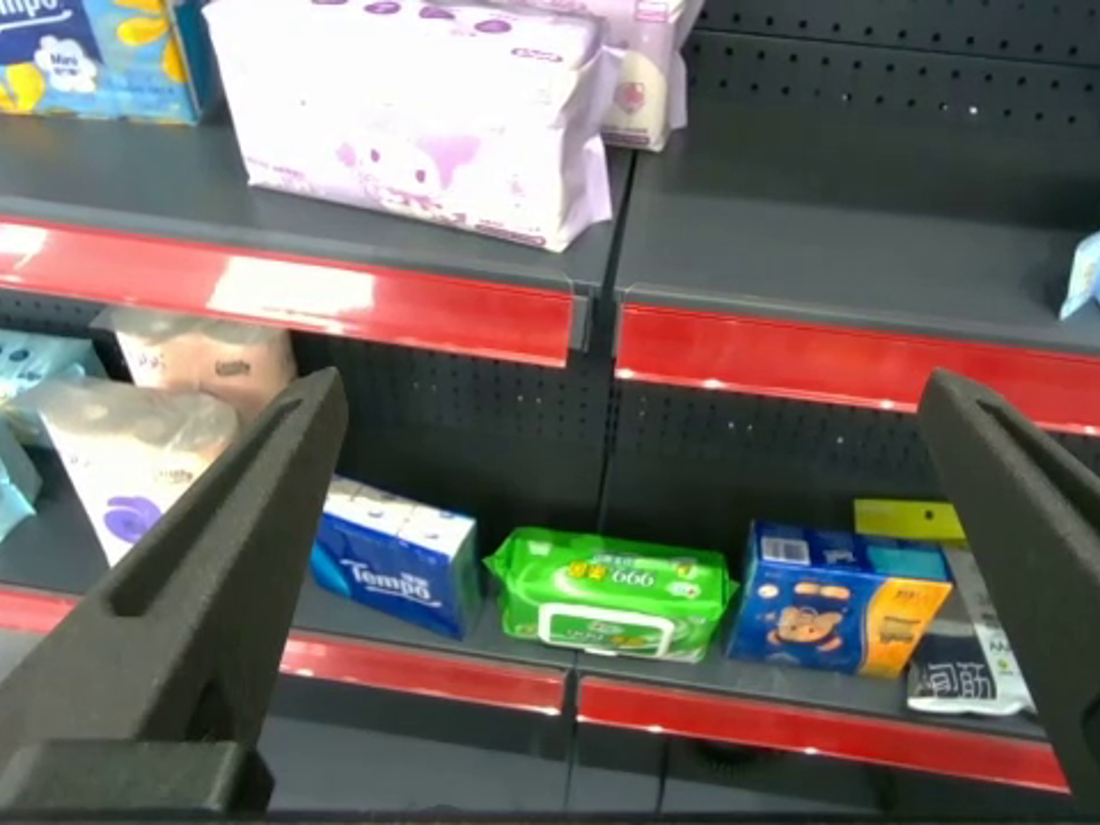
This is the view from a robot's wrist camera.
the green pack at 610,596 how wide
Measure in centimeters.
roughly 10 cm
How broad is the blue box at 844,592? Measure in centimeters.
roughly 16 cm
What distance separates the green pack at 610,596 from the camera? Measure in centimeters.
roughly 61 cm
